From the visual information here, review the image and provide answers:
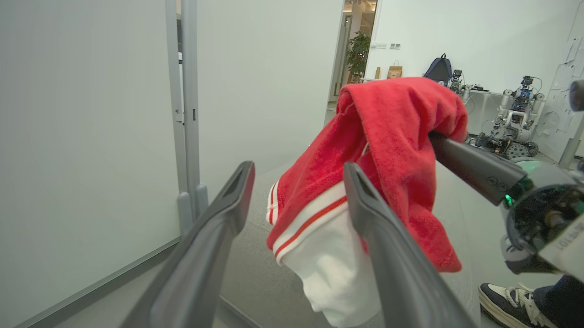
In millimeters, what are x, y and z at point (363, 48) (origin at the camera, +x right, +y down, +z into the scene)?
(1302, -2307, 4010)

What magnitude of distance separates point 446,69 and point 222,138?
3.603m

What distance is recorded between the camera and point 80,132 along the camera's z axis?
1.545 feet

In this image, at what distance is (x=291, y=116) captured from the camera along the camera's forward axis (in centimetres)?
112.9

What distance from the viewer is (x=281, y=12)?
841mm

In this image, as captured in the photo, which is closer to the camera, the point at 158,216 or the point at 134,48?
the point at 134,48

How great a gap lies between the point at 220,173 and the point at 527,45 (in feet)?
12.826

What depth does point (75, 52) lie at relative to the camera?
16.22 inches

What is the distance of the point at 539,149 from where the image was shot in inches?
99.37

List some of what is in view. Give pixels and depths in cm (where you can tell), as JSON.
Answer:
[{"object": "potted plant", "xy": [358, 52]}, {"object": "white wall", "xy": [479, 36], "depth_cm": 280.3}, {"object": "backpack", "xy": [439, 69], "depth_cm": 312.8}]

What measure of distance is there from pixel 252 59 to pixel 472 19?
364.1 cm

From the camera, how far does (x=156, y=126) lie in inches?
23.84

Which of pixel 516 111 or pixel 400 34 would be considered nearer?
pixel 516 111

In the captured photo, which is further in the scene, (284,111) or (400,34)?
(400,34)

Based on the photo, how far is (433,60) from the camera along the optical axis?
125.60 inches

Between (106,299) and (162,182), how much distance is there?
0.368m

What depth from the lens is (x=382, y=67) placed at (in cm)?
367.8

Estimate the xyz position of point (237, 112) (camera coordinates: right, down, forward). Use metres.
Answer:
(-0.205, -0.229, 0.825)
